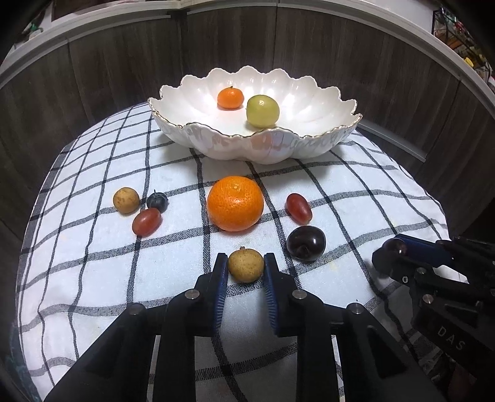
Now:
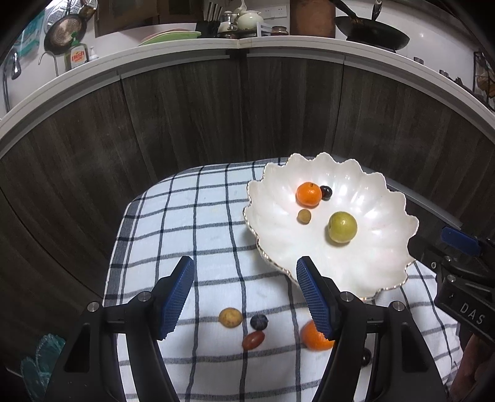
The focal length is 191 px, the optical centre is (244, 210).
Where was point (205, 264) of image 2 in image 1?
[117, 165]
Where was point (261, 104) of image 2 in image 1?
[200, 55]
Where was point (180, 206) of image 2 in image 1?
[108, 132]
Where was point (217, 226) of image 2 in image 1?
[136, 136]
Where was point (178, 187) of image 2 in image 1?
[110, 121]
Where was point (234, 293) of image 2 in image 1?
[137, 181]
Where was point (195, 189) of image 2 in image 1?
[124, 118]
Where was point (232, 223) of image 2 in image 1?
[151, 131]
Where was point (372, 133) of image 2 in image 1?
[311, 63]
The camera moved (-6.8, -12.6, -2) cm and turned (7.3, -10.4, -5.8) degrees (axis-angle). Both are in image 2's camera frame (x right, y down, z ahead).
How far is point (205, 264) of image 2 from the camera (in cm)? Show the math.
In image 1: (117, 165)
Lens distortion: too large to triangulate
Estimated depth ≈ 26.3 cm
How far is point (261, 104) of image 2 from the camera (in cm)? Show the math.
In image 1: (200, 55)
Lens distortion: too large to triangulate
Estimated depth ≈ 62.5 cm
